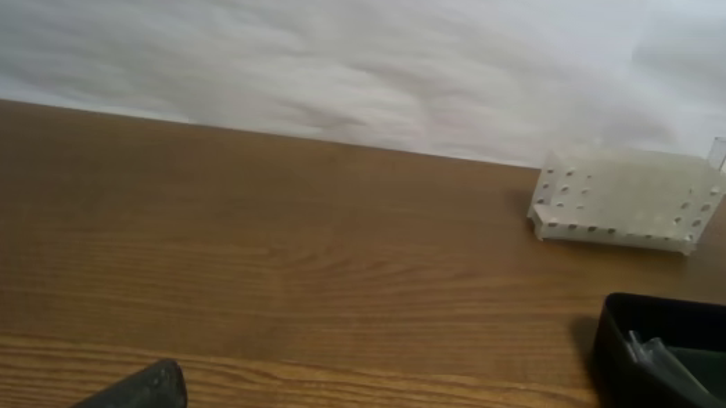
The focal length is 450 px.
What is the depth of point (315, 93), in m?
0.597
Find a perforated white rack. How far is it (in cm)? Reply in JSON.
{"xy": [618, 195], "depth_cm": 46.2}
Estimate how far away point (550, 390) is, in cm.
31.4
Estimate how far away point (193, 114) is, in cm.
61.7
